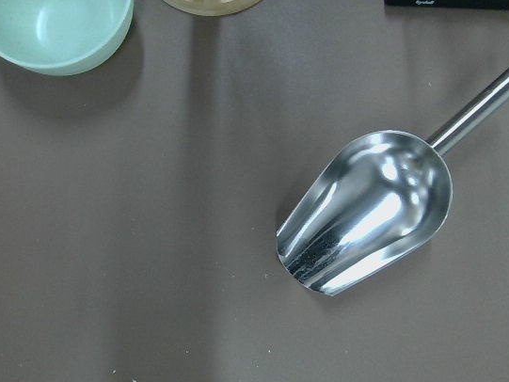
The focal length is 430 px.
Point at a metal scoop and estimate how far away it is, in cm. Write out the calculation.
Location: (379, 200)
Opposite edges: (385, 131), (440, 224)
Apparent size = sqrt((440 - 385)**2 + (224 - 131)**2) = 108 px
Actual size ~ 8.5 cm
Distance = focal length * actual size / apparent size = 430 * 8.5 / 108 = 33.8 cm
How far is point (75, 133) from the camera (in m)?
0.39
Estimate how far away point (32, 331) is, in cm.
37.8
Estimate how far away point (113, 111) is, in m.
0.40
